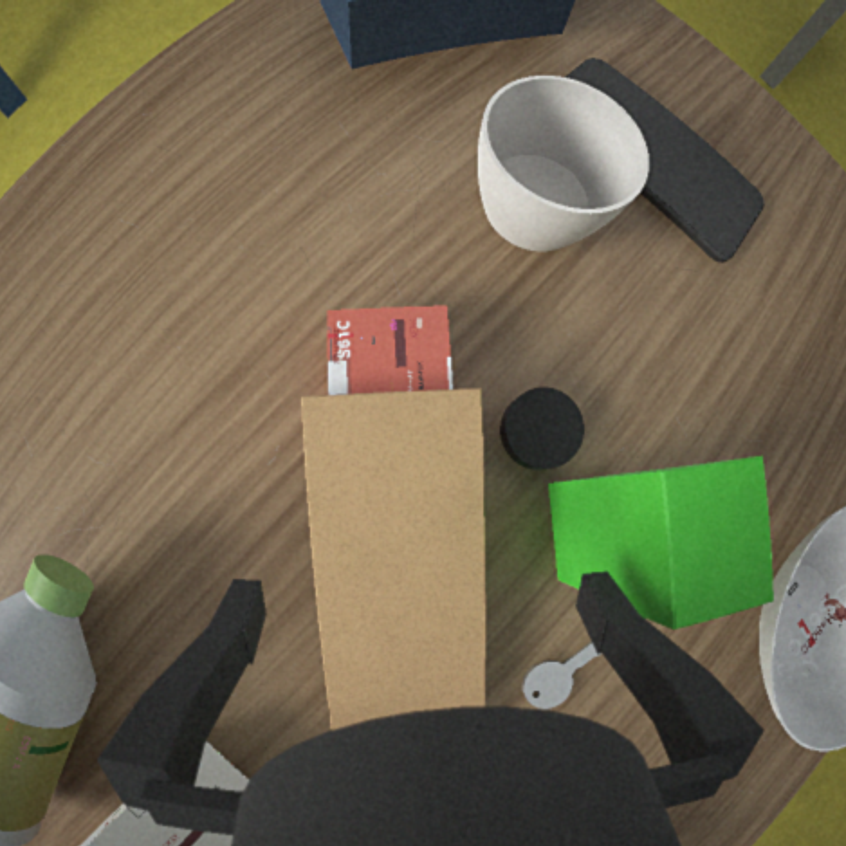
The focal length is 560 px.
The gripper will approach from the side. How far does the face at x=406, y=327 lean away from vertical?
Approx. 90 degrees
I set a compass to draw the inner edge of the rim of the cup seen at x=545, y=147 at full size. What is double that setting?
Approx. 7.2 cm
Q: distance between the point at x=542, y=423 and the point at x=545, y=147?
Approx. 14.7 cm
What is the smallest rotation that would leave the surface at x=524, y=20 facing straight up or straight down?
Approx. 90 degrees
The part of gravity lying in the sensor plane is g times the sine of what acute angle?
Approx. 9 degrees
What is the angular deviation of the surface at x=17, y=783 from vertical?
Approx. 42 degrees
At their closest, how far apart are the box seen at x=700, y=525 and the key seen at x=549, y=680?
Approx. 2.7 cm
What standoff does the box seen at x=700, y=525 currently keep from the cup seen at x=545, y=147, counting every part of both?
Approx. 10.5 cm
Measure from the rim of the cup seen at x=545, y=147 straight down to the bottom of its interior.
Approx. 5.4 cm
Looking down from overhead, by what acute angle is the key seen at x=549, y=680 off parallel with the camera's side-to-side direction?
Approx. 43 degrees
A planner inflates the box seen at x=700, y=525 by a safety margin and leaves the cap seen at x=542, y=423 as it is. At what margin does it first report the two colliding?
Approx. 0.7 cm
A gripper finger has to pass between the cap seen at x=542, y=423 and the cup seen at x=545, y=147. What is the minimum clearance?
Approx. 6.8 cm
